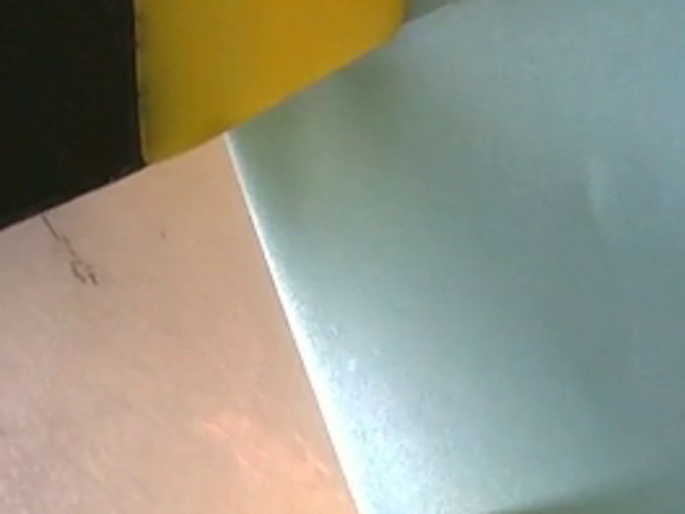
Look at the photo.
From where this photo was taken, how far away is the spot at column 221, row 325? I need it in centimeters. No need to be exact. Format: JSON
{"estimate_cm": 10}
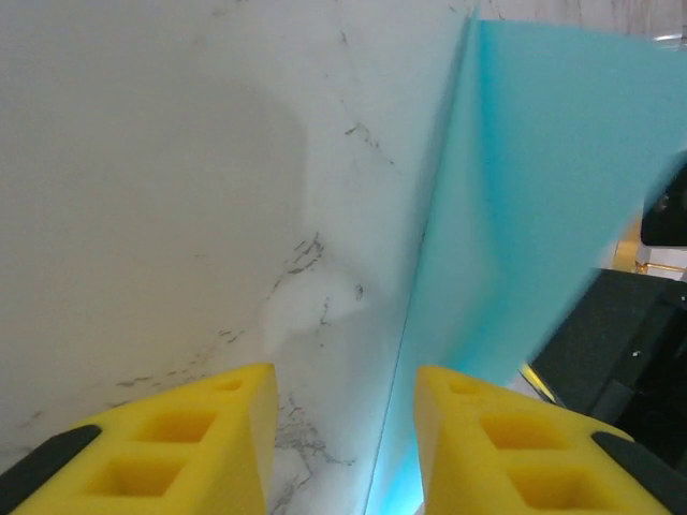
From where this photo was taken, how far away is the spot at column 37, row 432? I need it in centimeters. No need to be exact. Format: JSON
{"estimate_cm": 7}
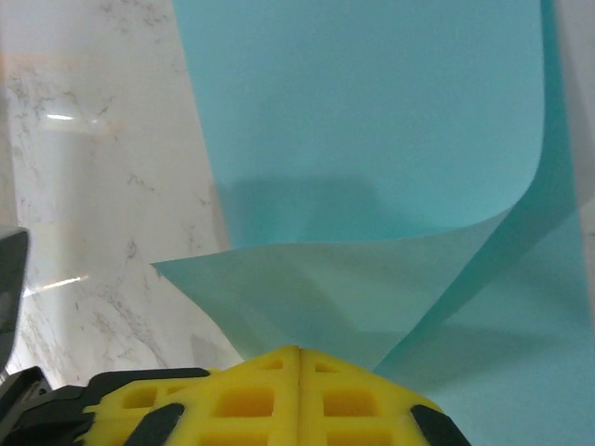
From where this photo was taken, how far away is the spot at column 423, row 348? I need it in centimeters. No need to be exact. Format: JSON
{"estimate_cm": 9}
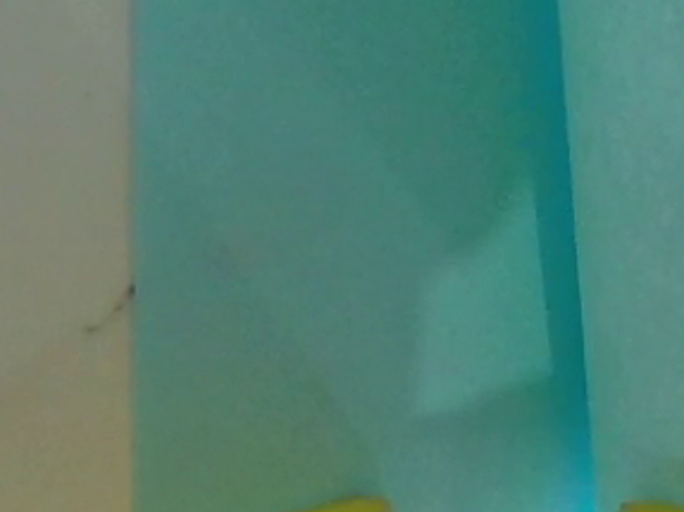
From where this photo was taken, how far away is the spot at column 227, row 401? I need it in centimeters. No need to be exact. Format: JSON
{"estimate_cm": 8}
